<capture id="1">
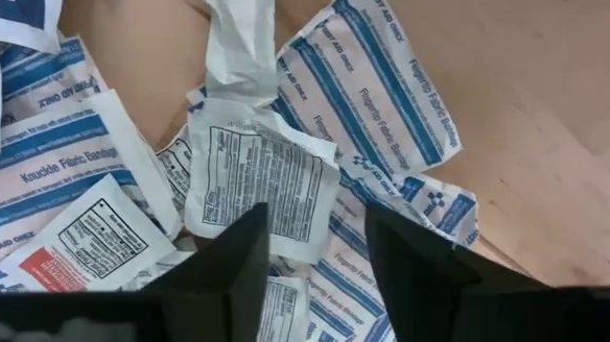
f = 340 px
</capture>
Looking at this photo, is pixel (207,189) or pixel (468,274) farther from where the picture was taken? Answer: My answer is pixel (207,189).
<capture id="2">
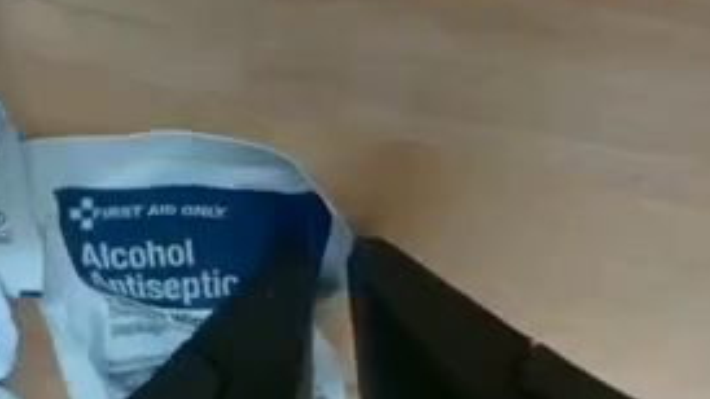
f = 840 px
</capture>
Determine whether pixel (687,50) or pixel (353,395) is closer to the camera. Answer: It looks like pixel (687,50) is nearer.
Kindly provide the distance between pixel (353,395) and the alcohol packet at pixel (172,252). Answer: Around 4.0 centimeters.
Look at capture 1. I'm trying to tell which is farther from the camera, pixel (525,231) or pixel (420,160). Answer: Probably pixel (525,231).
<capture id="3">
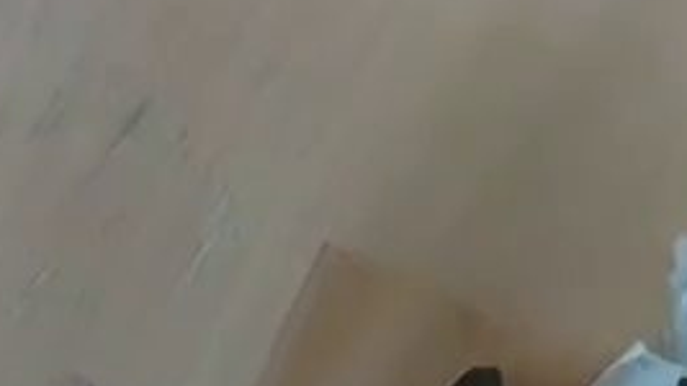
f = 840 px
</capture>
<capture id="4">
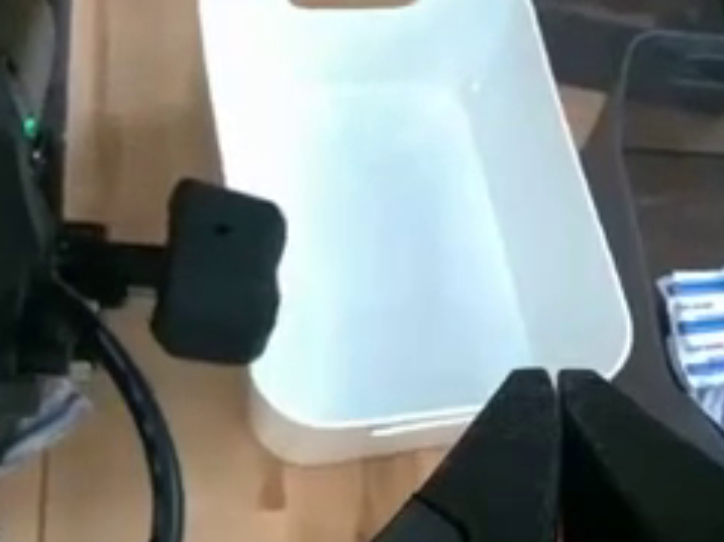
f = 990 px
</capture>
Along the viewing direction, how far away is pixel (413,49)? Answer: 45.0 centimeters from the camera.
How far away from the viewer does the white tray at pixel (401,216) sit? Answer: Maybe 45.1 centimeters.
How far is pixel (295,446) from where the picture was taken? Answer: Somewhere near 35.6 centimeters.
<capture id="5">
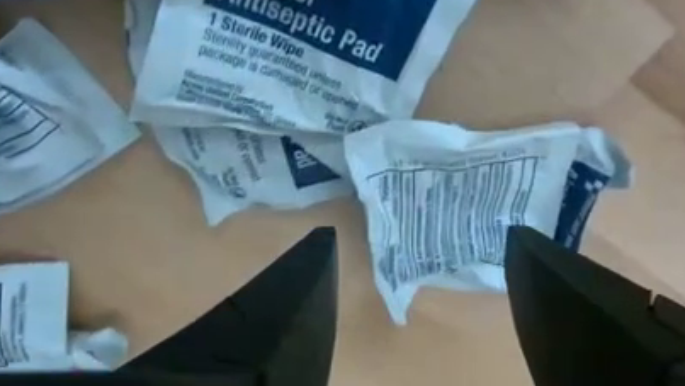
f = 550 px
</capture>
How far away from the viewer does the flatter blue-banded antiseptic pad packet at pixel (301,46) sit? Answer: I'd estimate 10.2 centimeters.
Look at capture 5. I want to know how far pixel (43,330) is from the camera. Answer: Depth: 13.4 centimeters.
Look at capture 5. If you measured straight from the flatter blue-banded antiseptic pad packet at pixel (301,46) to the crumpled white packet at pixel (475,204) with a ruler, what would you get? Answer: Close to 5.0 centimeters.
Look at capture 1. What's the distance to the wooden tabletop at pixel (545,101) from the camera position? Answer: Roughly 11.5 centimeters from the viewpoint.
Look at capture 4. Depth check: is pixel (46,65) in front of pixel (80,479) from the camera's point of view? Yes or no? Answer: yes
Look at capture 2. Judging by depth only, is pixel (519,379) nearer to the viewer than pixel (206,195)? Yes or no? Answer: yes
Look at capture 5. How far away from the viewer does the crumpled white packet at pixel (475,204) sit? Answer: Depth: 11.9 centimeters.
